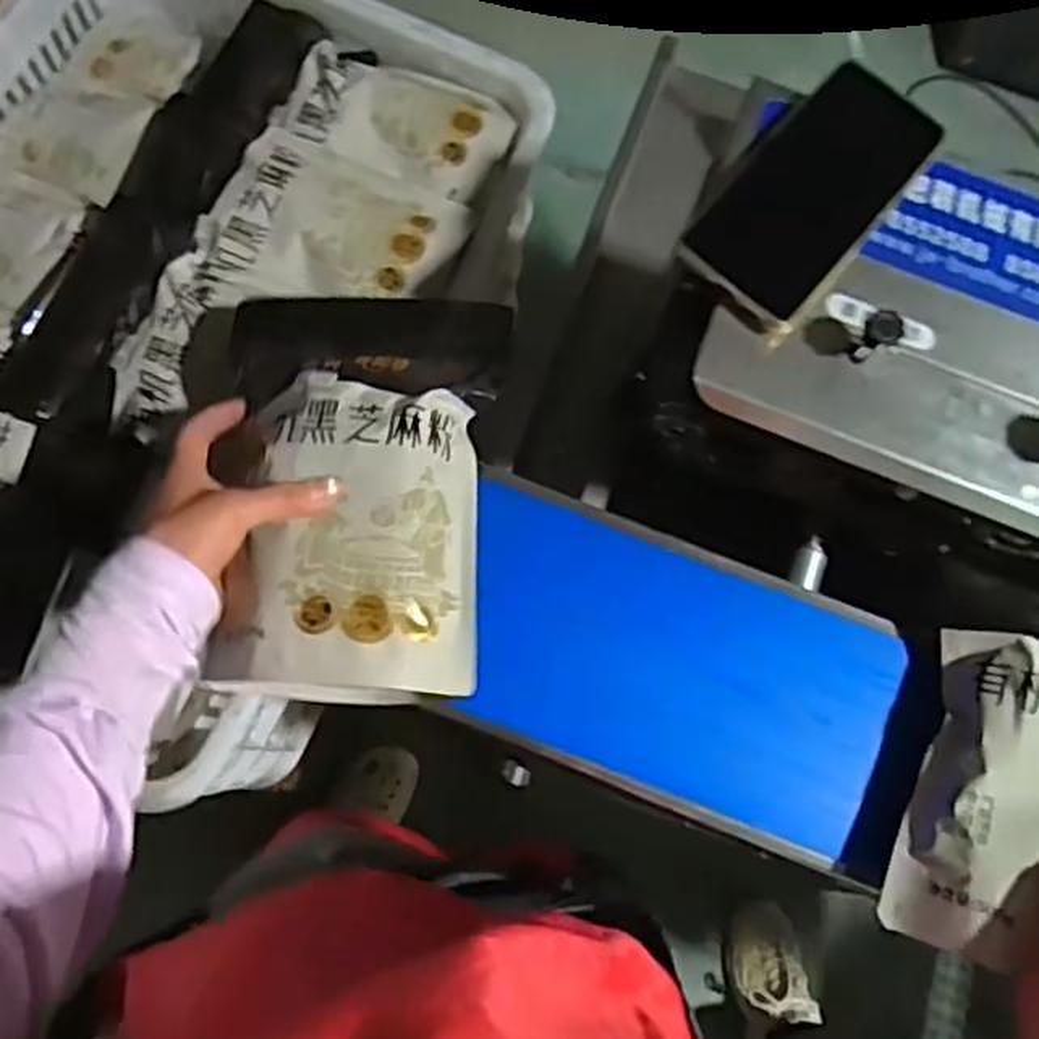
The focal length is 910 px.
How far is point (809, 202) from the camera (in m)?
0.47
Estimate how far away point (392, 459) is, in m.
0.49
